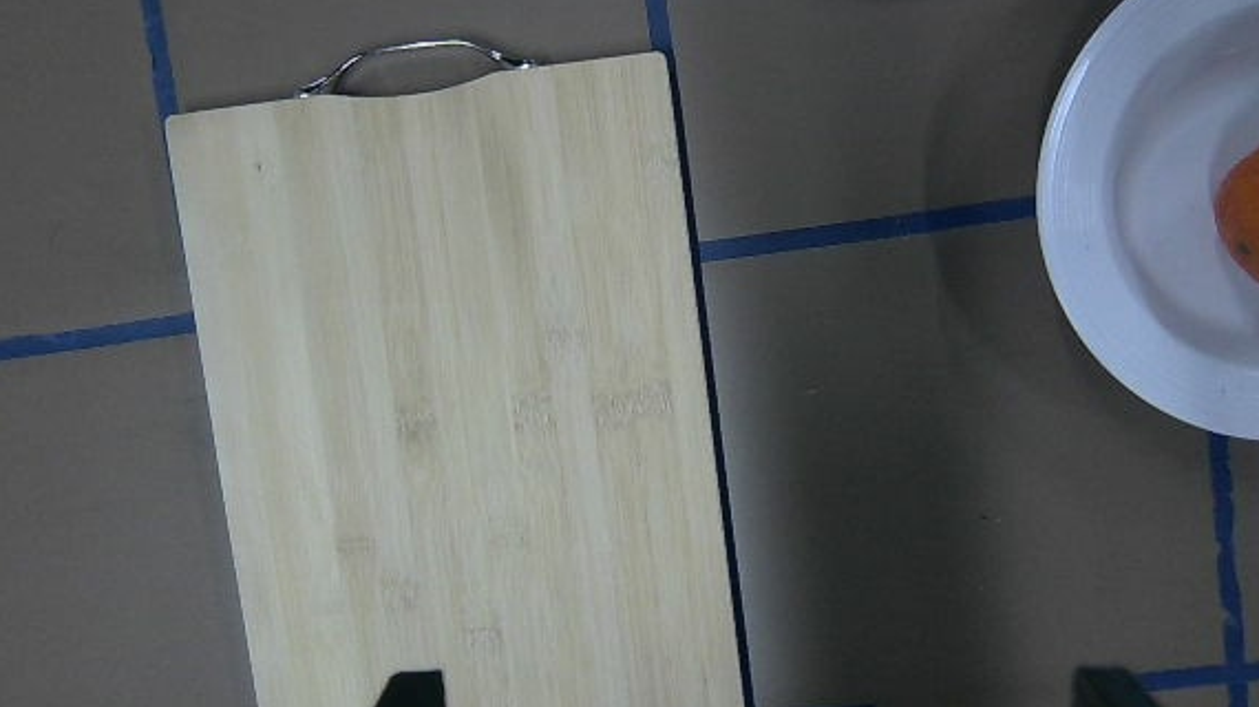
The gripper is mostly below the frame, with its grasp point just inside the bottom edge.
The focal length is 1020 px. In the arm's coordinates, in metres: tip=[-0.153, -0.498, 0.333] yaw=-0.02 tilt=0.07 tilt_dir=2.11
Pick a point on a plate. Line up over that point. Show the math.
Plate: pixel (1246, 43)
Where the gripper would land: (729, 410)
Error right in the picture ≈ 0.232 m
Error up in the picture ≈ 0.163 m
Picture right, in the arm's axes = (cos(yaw), sin(yaw)) = (cos(-0.02), sin(-0.02)) = (1.000, -0.020)
Picture up, in the arm's axes = (-sin(yaw), cos(yaw)) = (0.020, 1.000)
Move = error right · picture right + error up · picture up = 0.232 · (1.000, -0.020) + 0.163 · (0.020, 1.000) = (0.235, 0.158) m
Target = tip + move = (-0.153, -0.498) + (0.235, 0.158) = (0.082, -0.340) m
Length of the move = √(0.235² + 0.158²) = 0.283 m
Lined up before the move (within 0.02 m)? 0.283 ≥ 0.02, so no
